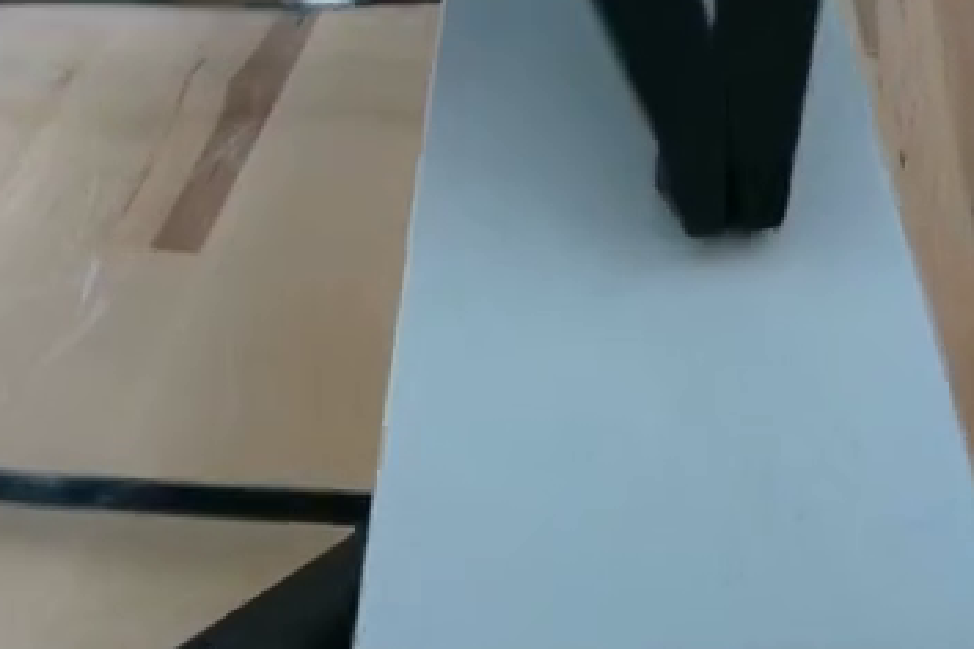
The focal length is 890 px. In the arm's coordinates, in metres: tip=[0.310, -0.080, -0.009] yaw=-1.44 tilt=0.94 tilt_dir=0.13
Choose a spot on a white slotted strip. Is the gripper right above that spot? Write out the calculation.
White slotted strip: at (675, 422)
Where the gripper would land: (643, 556)
Gap right in the image ~ 0.001 m
Gap up in the image ~ 0.002 m
Image right, in the arm's axes = (cos(yaw), sin(yaw)) = (cos(-1.44), sin(-1.44)) = (0.130, -0.991)
Image up, in the arm's axes = (-sin(yaw), cos(yaw)) = (0.991, 0.130)
Move = gap right * image right + gap up * image up = 0.001 * (0.130, -0.991) + 0.002 * (0.991, 0.130) = (0.002, -0.001) m
Target = tip + move = (0.310, -0.080) + (0.002, -0.001) = (0.312, -0.081) m
Distance to move = sqrt(0.002**2 + (-0.001)**2) = 0.002 m
Lined up (within 0.02 m)? 0.002 < 0.02, so yes
